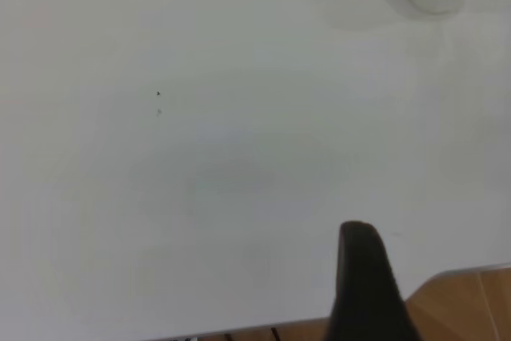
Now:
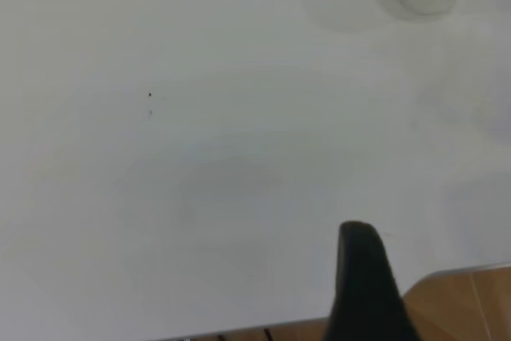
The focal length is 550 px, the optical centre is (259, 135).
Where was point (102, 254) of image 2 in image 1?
[111, 253]
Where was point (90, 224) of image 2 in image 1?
[99, 222]
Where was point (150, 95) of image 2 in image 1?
[157, 93]
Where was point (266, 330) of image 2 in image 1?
[273, 329]
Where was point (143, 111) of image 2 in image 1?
[152, 110]
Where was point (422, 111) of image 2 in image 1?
[430, 110]
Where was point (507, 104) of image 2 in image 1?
out of view
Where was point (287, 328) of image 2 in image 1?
[295, 327]
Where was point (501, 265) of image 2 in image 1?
[510, 265]
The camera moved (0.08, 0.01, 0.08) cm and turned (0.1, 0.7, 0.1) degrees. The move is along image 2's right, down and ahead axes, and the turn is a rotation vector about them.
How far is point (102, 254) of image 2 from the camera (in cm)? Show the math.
Match in image 1: (111, 253)
Lens distortion: small
With the camera's turn undone = (111, 253) rotated by (-0.1, -0.7, -0.1) degrees = (104, 255)
Shift in x = 104 - 102 = 2 px, too small to triangulate
Depth by eye ~ 47.7 cm
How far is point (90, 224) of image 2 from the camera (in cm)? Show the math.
Match in image 1: (99, 222)
Lens distortion: small
With the camera's turn undone = (99, 222) rotated by (-0.1, -0.7, -0.1) degrees = (92, 224)
Shift in x = 92 - 90 = 2 px, too small to triangulate
Depth by eye ~ 48.9 cm
